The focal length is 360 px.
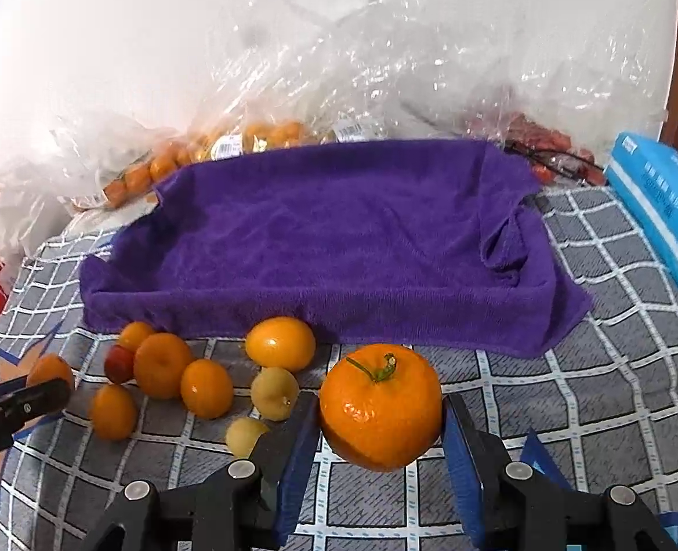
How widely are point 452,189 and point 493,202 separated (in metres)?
0.06

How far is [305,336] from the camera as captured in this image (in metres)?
0.19

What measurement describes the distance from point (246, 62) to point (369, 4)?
0.16m

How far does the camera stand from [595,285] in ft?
0.68

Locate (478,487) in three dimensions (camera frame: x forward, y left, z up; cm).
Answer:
(6.3, -2.9, -4.5)

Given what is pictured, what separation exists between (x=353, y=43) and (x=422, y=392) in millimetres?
378

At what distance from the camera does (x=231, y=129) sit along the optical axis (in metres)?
0.42

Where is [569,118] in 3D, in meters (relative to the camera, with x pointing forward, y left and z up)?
(0.330, -0.263, 0.195)

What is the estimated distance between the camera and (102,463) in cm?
16.7

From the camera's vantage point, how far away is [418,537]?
0.12 m

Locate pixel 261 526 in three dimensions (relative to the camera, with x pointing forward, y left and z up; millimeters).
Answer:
(58, 17, -50)

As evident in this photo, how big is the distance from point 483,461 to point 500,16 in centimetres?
49.3

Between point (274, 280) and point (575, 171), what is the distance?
1.022 ft

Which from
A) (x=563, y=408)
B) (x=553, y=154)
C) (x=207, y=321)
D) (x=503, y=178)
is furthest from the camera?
(x=553, y=154)

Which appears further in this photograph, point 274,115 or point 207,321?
point 274,115

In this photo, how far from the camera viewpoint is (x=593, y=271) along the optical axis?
21.6cm

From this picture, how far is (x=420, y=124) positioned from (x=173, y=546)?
38.6 centimetres

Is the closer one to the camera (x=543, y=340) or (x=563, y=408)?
(x=563, y=408)

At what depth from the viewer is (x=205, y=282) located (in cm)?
27.0

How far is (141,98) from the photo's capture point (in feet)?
1.54

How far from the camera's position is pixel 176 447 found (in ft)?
0.57

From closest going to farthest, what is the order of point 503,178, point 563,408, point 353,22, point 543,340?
point 563,408 → point 543,340 → point 503,178 → point 353,22

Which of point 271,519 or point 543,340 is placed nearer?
point 271,519
